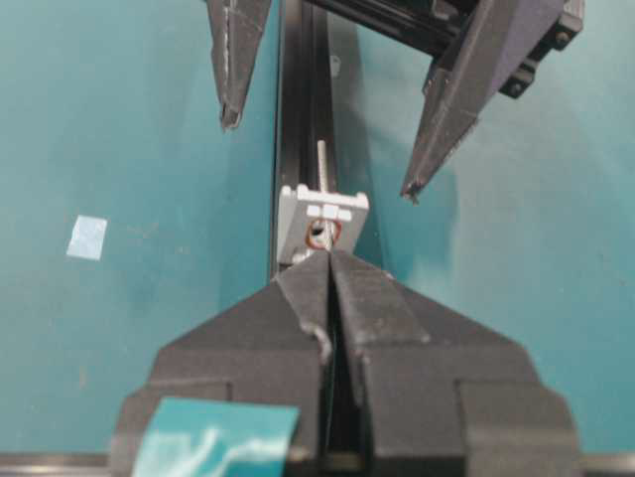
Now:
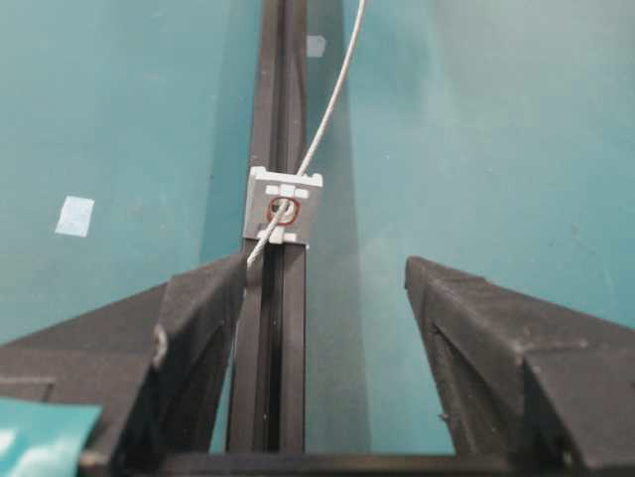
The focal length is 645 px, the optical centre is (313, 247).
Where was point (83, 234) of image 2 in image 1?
[97, 257]
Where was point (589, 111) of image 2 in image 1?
[607, 136]
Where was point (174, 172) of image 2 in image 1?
[190, 192]
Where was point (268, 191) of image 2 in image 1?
[309, 211]
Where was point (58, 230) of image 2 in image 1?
[69, 252]
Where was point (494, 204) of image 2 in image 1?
[521, 229]
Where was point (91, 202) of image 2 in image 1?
[104, 222]
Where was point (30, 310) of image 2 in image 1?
[40, 340]
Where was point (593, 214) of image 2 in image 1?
[620, 240]
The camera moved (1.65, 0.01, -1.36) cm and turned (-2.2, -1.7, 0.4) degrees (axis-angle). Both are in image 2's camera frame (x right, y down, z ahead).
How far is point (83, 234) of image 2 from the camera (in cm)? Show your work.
Match in image 1: (97, 257)
Lens distortion: small
Corrected for the turn = (97, 257) rotated by (2.2, 1.7, -0.4) degrees = (118, 234)
Disparity in x = 118 - 83 = 35 px
Pixels from centre = 118 - 313 = -195 px
Depth = (focal length * move right - pixels from centre * move ahead) / disparity = (645 * 1.65 - (-195) * (-1.36)) / 35 = (1064.25 - 265.2) / 35 = 799.05 / 35 = 22.8 cm
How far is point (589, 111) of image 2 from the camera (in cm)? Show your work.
Match in image 1: (607, 136)
Lens distortion: small
Corrected for the turn = (607, 136) rotated by (2.2, 1.7, -0.4) degrees = (632, 106)
Disparity in x = 632 - 589 = 43 px
Pixels from centre = 632 - 313 = 319 px
Depth = (focal length * move right - pixels from centre * move ahead) / disparity = (645 * 1.65 - 319 * (-1.36)) / 43 = (1064.25 - (-433.84)) / 43 = 1498.09 / 43 = 34.8 cm
